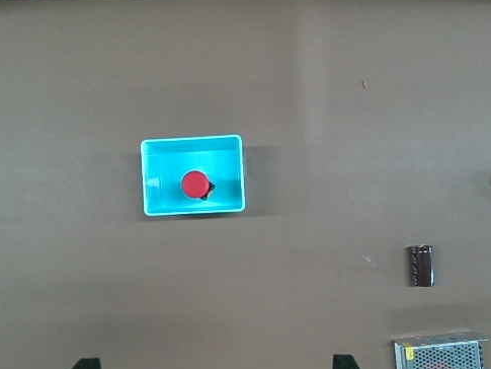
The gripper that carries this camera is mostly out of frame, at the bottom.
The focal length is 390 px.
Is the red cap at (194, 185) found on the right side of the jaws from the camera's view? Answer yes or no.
no
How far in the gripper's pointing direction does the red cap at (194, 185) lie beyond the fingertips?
about 387 millimeters
